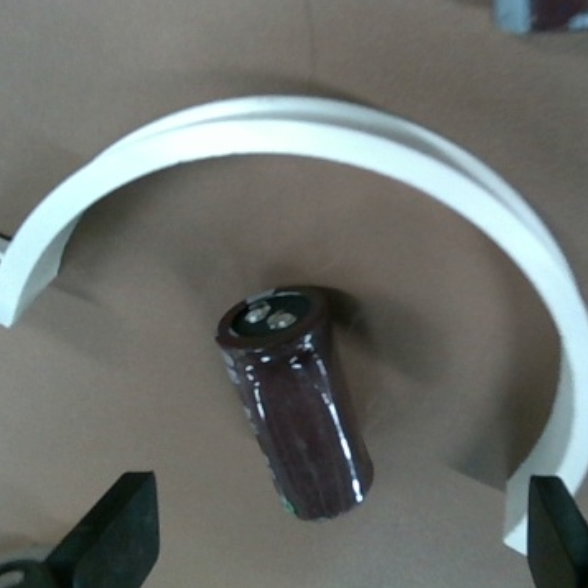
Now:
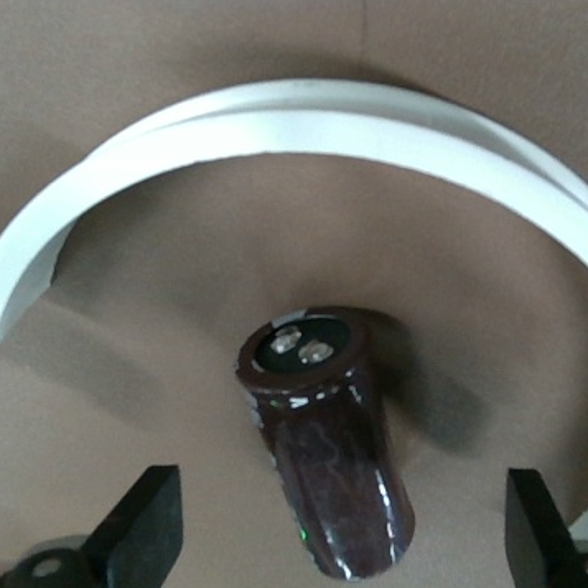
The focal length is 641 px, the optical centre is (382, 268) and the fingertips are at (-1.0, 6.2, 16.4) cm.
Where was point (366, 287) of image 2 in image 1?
[325, 267]
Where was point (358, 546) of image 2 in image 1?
[323, 488]
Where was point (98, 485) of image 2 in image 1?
[99, 454]
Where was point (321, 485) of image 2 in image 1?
[289, 434]
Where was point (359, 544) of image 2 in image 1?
[324, 486]
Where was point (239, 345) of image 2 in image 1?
[219, 317]
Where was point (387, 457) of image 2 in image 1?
[345, 409]
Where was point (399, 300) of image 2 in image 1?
[353, 278]
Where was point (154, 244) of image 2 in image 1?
[145, 235]
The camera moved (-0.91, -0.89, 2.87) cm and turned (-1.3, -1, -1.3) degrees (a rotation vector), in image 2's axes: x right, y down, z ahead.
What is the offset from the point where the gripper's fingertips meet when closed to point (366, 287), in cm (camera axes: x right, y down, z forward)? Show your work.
Match in image 1: (325, 267)
Lens distortion: small
Without the rotation = (325, 267) rotated by (1.3, 1, 1.3) degrees = (336, 251)
Parallax in y = 251 - 287 = -36 px
Pixels from centre = 251 - 268 = -17 px
Depth = (focal length * move down - pixels from centre * move ahead) / parallax = (641 * (-0.89) - (-17) * 2.87) / (-36) = (-570.49 - (-48.79)) / (-36) = -521.7 / (-36) = 14.5 cm
Right of the camera = (x - centre x) * depth / focal length = (366 - 382) * 14.5 / 641 = -0.4 cm
Down from the camera = (y - centre y) * depth / focal length = (287 - 268) * 14.5 / 641 = 0.4 cm
Offset = (right, down, depth) - fingertips = (-0.4, 0.4, 14.5) - (-1.0, 6.2, 16.4) = (0.6, -5.8, -1.9) cm
Between the fingers? no
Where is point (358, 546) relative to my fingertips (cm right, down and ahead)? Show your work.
Match in image 1: (323, 488)
Lens distortion: small
Without the rotation = (323, 488) rotated by (1.3, 1, 1.3) degrees = (330, 470)
Parallax in y = 470 - 546 = -76 px
Pixels from centre = 470 - 268 = 202 px
Depth = (focal length * move down - pixels from centre * move ahead) / parallax = (641 * (-0.89) - 202 * 2.87) / (-76) = (-570.49 - 579.74) / (-76) = -1150.23 / (-76) = 15.1 cm
Right of the camera = (x - centre x) * depth / focal length = (358 - 382) * 15.1 / 641 = -0.6 cm
Down from the camera = (y - centre y) * depth / focal length = (546 - 268) * 15.1 / 641 = 6.5 cm
Offset = (right, down, depth) - fingertips = (-0.6, 6.5, 15.1) - (-1.0, 6.2, 16.4) = (0.4, 0.3, -1.3) cm
Between the fingers? yes
